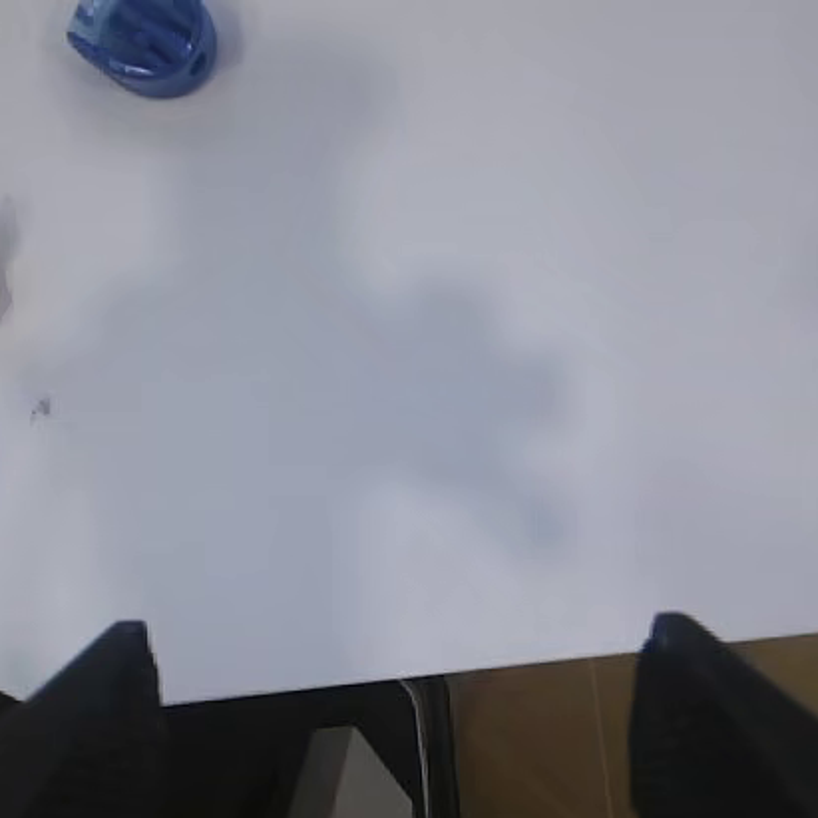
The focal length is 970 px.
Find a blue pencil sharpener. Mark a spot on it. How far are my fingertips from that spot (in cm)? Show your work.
Where the fingertips would meet: pixel (391, 644), depth ~ 12.1 cm
Blue pencil sharpener: pixel (154, 48), depth ~ 29.2 cm
Forward = object depth - fingertip depth = 29.2 - 12.1 = 17.1 cm
Right of the fingertips ~ -7.2 cm
Down from the fingertips ~ -14.2 cm
Distance = sqrt(forward**2 + right**2 + down**2) = sqrt(17.1**2 + (-7.2)**2 + (-14.2)**2) = 23.4 cm
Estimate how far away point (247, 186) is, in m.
0.306
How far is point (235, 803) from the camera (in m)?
0.782
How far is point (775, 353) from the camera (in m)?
0.298
